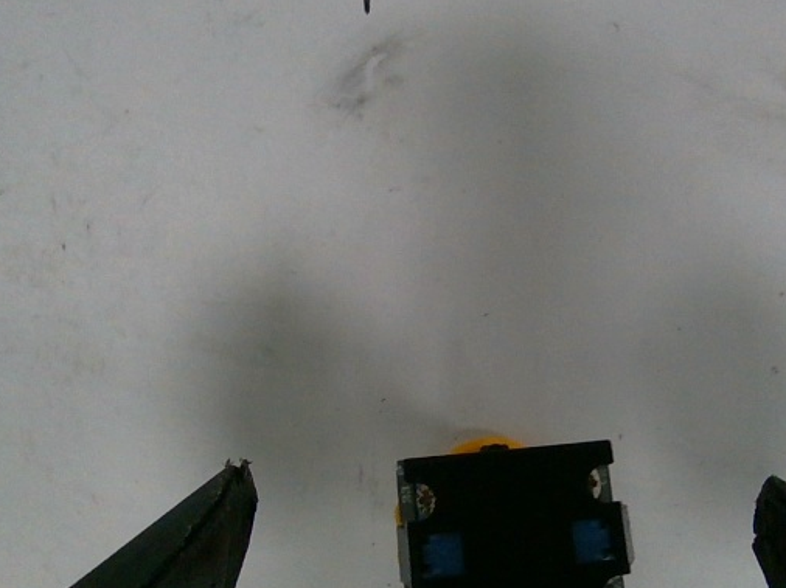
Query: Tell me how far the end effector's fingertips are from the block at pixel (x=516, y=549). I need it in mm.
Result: 14mm.
